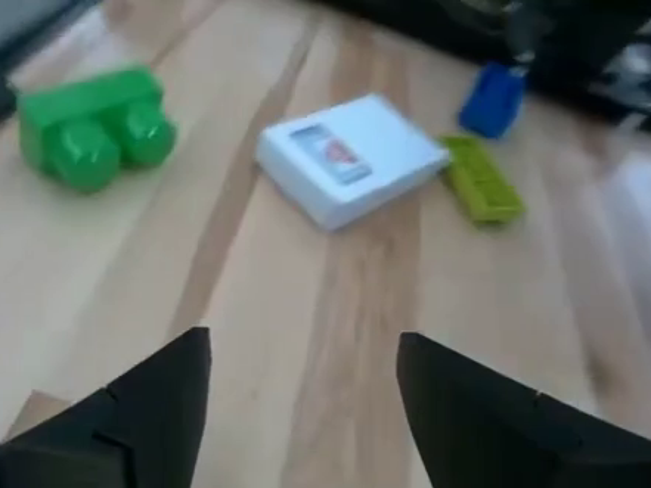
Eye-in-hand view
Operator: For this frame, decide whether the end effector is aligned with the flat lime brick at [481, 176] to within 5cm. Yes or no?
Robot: No.
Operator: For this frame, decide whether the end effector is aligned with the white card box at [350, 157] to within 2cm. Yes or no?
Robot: No.
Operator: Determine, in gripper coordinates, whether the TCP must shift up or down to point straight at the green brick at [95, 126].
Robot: Up.
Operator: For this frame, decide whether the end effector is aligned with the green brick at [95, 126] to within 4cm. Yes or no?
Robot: No.
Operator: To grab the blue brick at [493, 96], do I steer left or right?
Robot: Right.
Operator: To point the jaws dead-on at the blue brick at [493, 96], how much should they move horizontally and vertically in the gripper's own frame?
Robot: Right by 15.1cm and up by 5.0cm.
